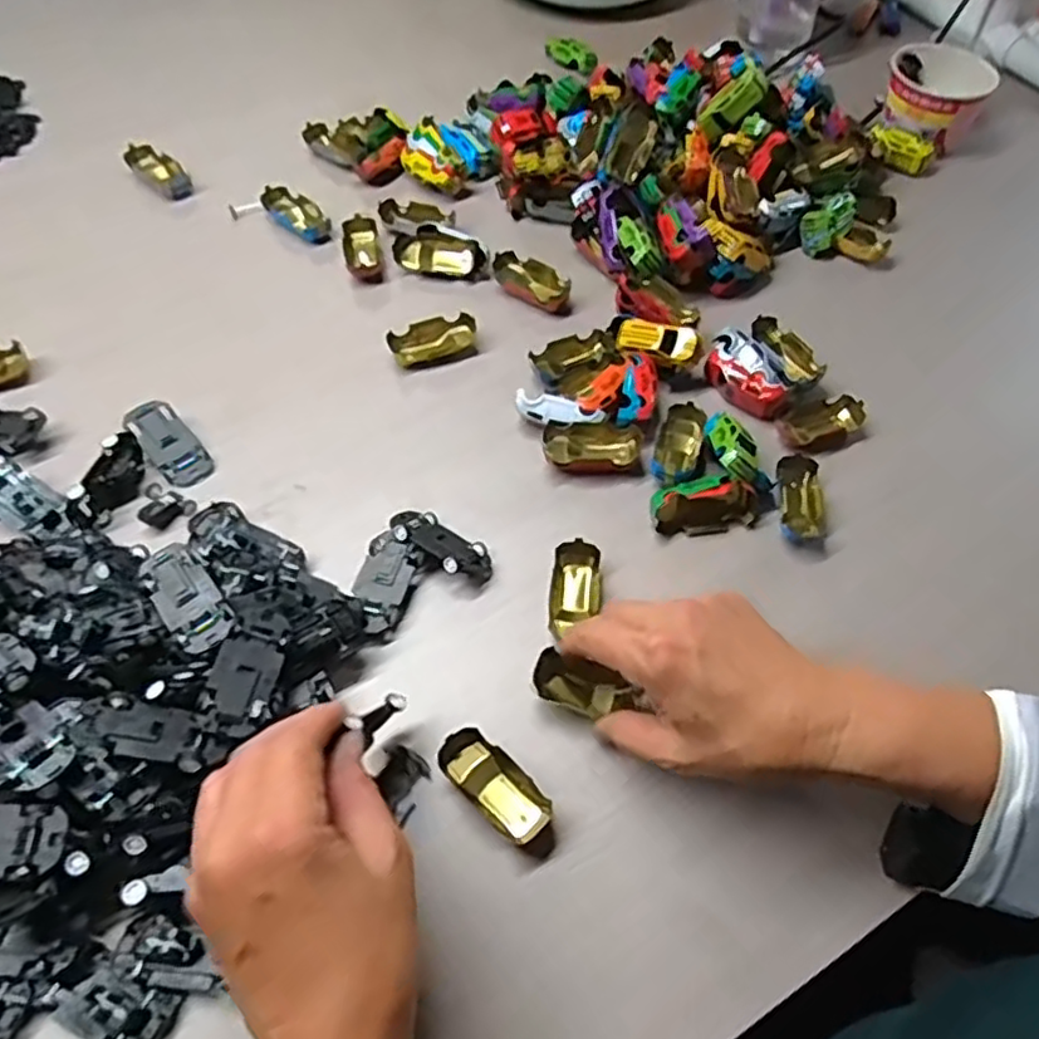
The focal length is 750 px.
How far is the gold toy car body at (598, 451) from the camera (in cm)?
49.8
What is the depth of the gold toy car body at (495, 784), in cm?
37.9
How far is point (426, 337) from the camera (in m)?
0.545
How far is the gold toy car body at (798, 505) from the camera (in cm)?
49.3
